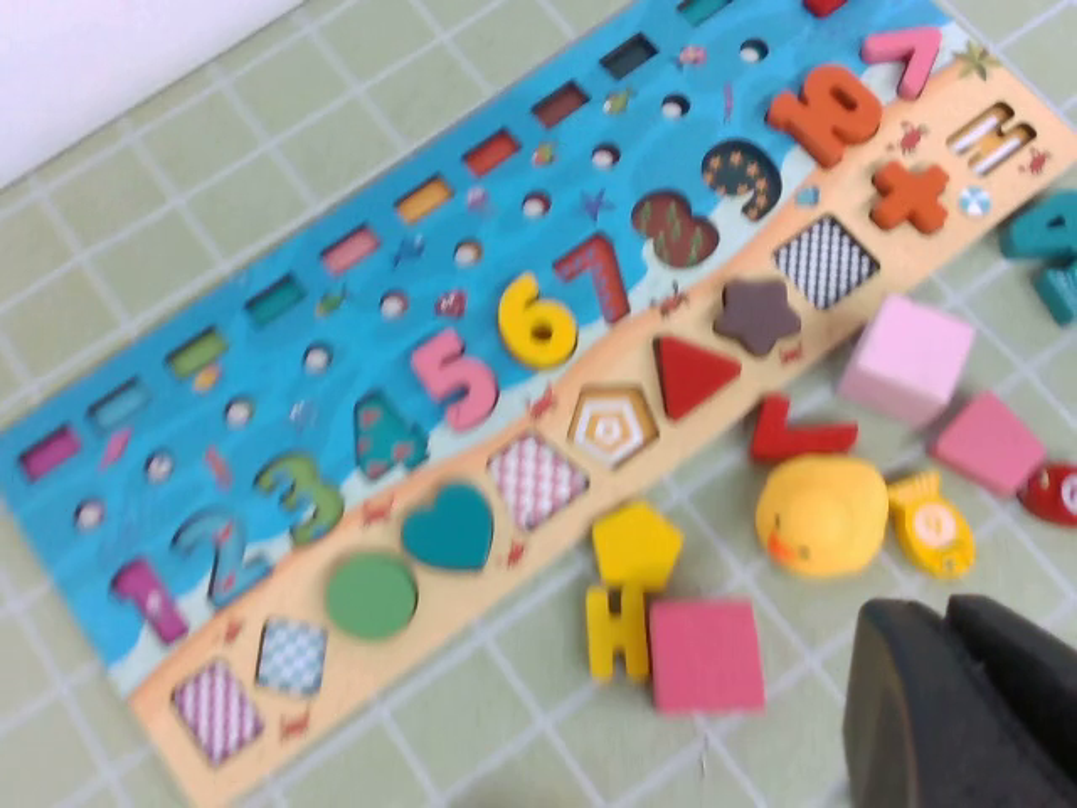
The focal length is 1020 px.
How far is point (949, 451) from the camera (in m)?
0.40
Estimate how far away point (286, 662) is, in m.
0.39
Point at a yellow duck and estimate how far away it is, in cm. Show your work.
Position in the image: (822, 515)
Opposite edges: (754, 515), (887, 515)
Span in pixels = 887 − 754 = 133 px
Actual span ≈ 4.8 cm
Depth = focal length × actual span / span in pixels = 1020 × 4.8 / 133 = 36.8 cm
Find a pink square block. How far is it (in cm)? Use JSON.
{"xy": [707, 653], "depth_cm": 35.6}
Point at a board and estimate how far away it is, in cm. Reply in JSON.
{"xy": [504, 318], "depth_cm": 42.3}
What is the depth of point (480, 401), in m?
0.41
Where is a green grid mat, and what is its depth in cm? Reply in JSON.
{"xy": [204, 170], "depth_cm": 46.8}
